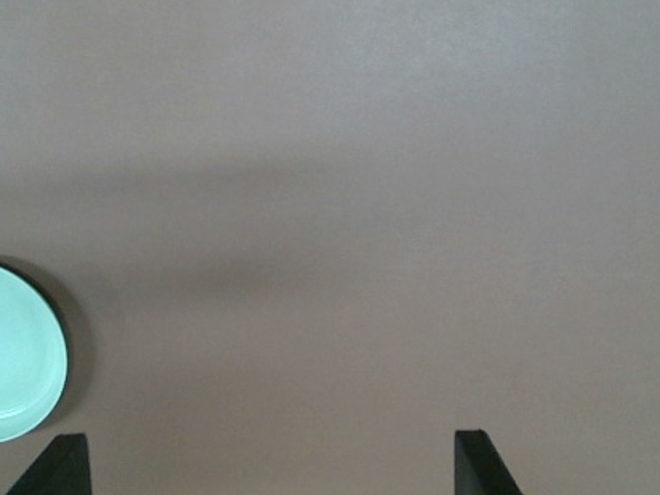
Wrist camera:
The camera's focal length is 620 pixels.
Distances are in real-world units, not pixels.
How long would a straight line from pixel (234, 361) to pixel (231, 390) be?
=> 1.3 in.
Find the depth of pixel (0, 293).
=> 24.2 in.
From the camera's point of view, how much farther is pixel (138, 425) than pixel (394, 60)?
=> 4.1 in.
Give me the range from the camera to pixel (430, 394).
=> 25.2 in.
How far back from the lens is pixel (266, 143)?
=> 22.7 in.
